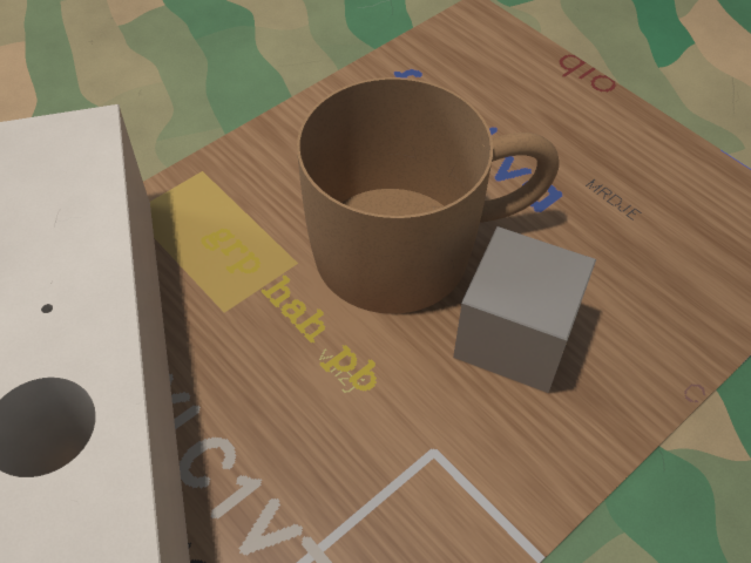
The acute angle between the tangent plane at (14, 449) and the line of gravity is 0 deg.
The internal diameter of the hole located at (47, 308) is 0.4 centimetres.
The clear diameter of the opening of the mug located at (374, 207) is 8.0 centimetres.
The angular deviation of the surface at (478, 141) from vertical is 0 deg.
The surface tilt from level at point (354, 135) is 88 deg.
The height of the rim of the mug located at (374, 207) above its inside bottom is 6.9 centimetres.
